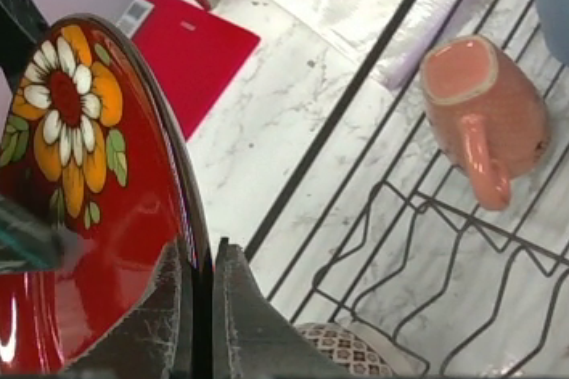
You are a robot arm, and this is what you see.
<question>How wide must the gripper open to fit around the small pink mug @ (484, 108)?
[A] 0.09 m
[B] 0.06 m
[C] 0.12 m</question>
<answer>[B]</answer>
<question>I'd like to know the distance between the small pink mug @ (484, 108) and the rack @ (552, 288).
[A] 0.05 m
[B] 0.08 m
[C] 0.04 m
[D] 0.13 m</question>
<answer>[D]</answer>
